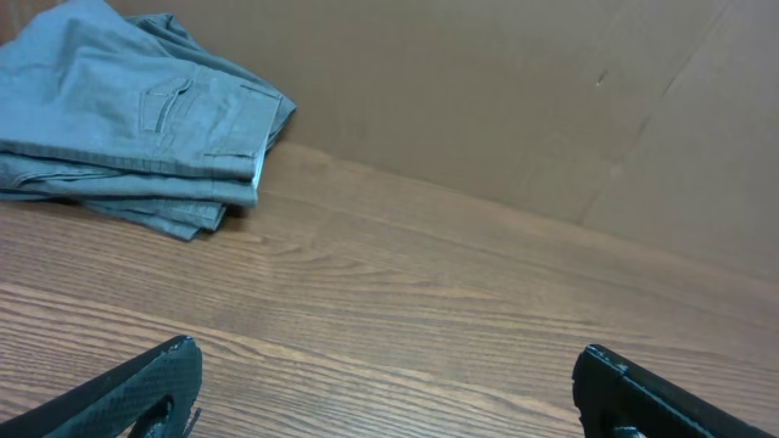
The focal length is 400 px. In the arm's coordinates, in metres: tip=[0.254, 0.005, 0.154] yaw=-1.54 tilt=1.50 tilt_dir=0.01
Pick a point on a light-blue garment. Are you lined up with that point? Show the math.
Light-blue garment: pixel (141, 123)
Going straight down, the gripper lands: below the image
Offset right in the image ≈ -0.213 m
Offset up in the image ≈ 0.296 m
Image right, in the arm's axes = (cos(yaw), sin(yaw)) = (cos(-1.54), sin(-1.54)) = (0.031, -1.000)
Image up, in the arm's axes = (-sin(yaw), cos(yaw)) = (1.000, 0.031)
Move = offset right × image right + offset up × image up = -0.213 × (0.031, -1.000) + 0.296 × (1.000, 0.031) = (0.289, 0.222) m
Target = tip + move = (0.254, 0.005) + (0.289, 0.222) = (0.543, 0.227) m
Distance to move = √(0.289² + 0.222²) = 0.364 m
Lined up (within 0.02 m)? 0.364 ≥ 0.02, so no
